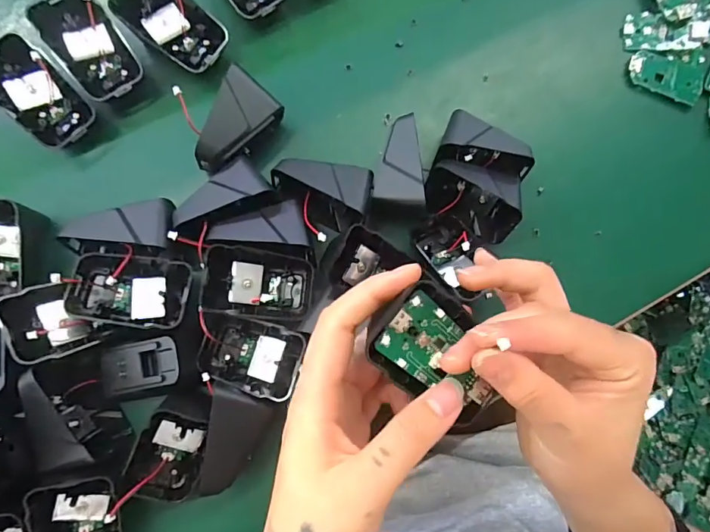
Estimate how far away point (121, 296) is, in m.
0.272
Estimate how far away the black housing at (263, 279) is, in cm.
29.7
